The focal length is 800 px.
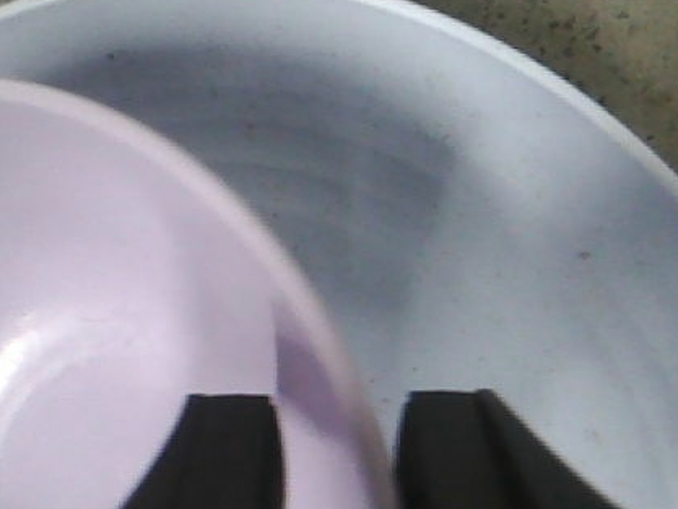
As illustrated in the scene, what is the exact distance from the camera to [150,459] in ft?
0.49

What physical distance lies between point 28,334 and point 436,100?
93 mm

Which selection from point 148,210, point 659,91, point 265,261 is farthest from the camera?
point 659,91

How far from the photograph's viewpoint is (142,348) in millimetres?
159

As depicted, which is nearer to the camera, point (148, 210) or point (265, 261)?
point (265, 261)

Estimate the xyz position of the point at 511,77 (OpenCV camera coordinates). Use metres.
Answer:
(0.029, -0.030, 0.136)

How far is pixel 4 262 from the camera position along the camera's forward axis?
0.511 ft

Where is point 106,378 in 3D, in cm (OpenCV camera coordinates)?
(-4.6, 2.5, 16.1)

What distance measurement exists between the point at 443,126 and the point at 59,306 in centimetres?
8.3

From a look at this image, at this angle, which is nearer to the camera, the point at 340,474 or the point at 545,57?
the point at 340,474

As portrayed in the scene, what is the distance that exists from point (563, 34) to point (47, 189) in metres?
0.11

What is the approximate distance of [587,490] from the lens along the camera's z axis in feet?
0.29

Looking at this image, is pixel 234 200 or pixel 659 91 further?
pixel 659 91

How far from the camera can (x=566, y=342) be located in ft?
0.49

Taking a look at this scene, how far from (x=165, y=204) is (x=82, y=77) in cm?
4.5

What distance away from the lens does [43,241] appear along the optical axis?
15.2cm

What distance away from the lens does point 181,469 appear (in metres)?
0.10

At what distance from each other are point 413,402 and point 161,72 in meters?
0.09

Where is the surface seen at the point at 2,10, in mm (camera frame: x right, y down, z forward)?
(-65, -47, 154)

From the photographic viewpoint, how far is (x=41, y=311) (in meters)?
0.16

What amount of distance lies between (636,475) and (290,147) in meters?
0.09

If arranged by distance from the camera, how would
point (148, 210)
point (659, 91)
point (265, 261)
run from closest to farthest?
point (265, 261) < point (148, 210) < point (659, 91)

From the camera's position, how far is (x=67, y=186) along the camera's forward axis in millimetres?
139
